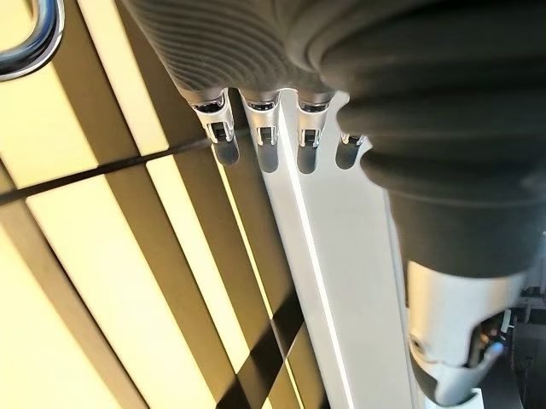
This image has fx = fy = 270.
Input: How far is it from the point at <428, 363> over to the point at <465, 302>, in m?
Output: 0.033 m
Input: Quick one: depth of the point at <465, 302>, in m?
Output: 0.071 m
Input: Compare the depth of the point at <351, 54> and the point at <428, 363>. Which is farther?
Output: The point at <428, 363>
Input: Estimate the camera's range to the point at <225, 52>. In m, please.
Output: 0.076 m
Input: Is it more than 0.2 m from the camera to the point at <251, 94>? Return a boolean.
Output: False
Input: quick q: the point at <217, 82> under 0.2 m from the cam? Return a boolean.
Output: True
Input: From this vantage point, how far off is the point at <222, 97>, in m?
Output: 0.121 m
